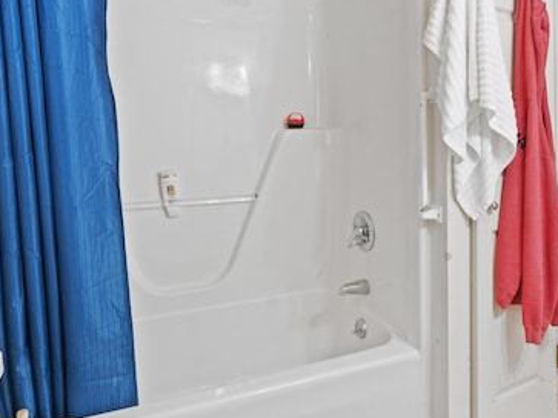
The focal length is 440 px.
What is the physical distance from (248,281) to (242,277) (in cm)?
4

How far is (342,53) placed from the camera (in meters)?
2.12

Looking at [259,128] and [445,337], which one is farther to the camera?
[259,128]

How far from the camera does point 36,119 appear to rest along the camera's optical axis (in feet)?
4.02

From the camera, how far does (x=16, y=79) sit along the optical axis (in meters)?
1.19

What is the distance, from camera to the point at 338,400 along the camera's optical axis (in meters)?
1.49

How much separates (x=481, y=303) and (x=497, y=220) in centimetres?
31

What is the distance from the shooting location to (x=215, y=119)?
215 cm

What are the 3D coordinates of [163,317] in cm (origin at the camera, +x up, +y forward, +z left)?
(-46, 200, 50)

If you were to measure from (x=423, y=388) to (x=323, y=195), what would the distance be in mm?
961

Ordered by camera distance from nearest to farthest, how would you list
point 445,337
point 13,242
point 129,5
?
point 13,242 → point 445,337 → point 129,5

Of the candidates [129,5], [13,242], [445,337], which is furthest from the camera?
[129,5]

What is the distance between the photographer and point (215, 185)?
7.11 ft

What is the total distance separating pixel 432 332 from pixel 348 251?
59 cm

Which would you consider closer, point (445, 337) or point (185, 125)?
point (445, 337)

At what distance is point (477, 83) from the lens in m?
1.40

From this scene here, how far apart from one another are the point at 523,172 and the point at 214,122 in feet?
4.46

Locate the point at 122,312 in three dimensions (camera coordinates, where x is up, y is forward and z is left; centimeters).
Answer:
(-30, 134, 46)

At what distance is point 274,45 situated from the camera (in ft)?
7.28

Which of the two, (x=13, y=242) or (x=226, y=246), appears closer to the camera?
(x=13, y=242)

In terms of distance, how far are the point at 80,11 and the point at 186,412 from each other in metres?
1.18

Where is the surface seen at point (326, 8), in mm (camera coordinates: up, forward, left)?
(1056, 2245, -251)

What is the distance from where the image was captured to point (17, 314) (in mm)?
1227
